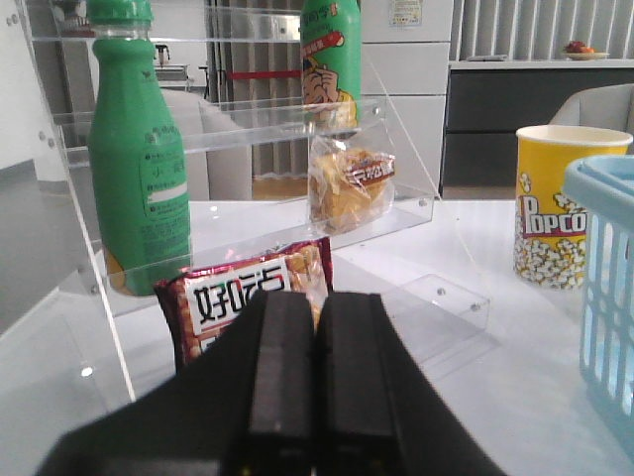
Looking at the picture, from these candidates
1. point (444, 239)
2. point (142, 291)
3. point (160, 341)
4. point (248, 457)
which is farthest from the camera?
point (444, 239)

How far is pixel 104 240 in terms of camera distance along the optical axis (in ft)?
1.190

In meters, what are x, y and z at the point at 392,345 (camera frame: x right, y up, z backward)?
(0.014, -0.025, -0.094)

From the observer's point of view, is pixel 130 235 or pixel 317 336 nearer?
pixel 317 336

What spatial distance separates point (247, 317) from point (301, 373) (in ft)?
0.073

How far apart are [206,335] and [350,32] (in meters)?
0.336

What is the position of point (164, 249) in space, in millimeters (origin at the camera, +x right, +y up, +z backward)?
(-114, -25, -363)

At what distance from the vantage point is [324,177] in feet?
1.520

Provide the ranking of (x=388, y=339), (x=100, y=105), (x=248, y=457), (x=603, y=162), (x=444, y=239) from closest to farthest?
(x=248, y=457) → (x=388, y=339) → (x=100, y=105) → (x=603, y=162) → (x=444, y=239)

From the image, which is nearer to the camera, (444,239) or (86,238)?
(86,238)

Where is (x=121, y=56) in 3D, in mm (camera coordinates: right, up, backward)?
(-129, 105, -322)

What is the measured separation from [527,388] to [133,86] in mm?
393

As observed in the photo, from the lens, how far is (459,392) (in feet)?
1.358

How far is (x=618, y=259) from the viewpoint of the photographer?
0.334 meters

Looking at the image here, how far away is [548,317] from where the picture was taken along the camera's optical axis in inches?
20.75

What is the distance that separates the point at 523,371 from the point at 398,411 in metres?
0.419

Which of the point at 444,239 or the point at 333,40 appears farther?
the point at 444,239

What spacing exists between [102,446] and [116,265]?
1.068 feet

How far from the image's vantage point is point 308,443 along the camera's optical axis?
7.1 cm

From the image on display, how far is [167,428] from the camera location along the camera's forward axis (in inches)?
2.57

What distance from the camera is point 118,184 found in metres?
0.341

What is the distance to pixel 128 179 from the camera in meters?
0.340
